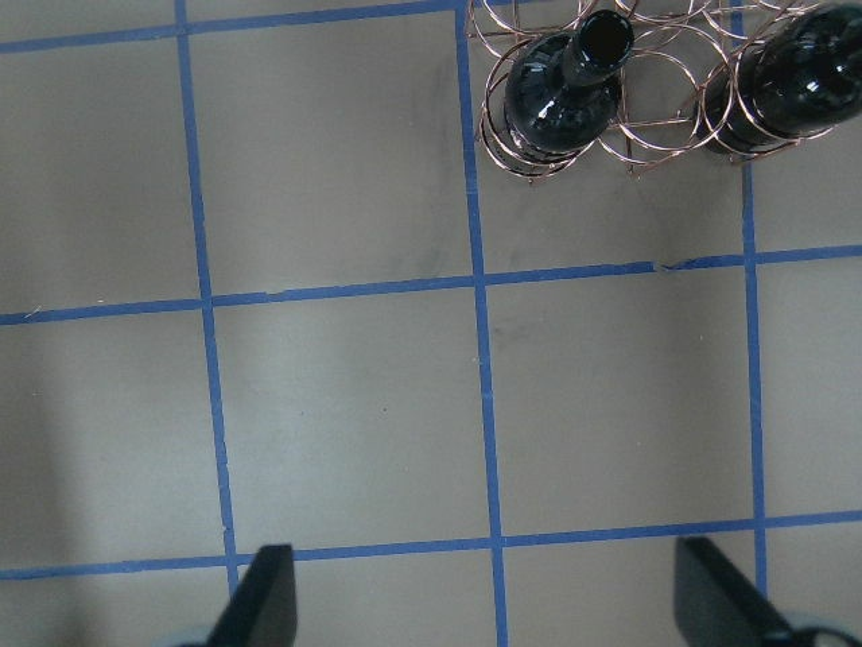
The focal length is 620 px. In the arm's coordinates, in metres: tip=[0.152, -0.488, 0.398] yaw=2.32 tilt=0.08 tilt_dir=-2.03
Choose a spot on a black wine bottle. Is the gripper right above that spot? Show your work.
Black wine bottle: pixel (560, 101)
Spot straight below the gripper: (462, 381)
Offset right in the image ≈ 0.058 m
Offset up in the image ≈ 0.183 m
Image right, in the arm's axes = (cos(yaw), sin(yaw)) = (cos(2.32), sin(2.32)) = (-0.681, 0.732)
Image up, in the arm's axes = (-sin(yaw), cos(yaw)) = (-0.732, -0.681)
Move = offset right × image right + offset up × image up = 0.058 × (-0.681, 0.732) + 0.183 × (-0.732, -0.681) = (-0.173, -0.082) m
New position = tip + move = (0.152, -0.488) + (-0.173, -0.082) = (-0.021, -0.570) m
Distance to move = √((-0.173)² + (-0.082)²) = 0.191 m
Lined up (within 0.02 m)? 0.191 ≥ 0.02, so no
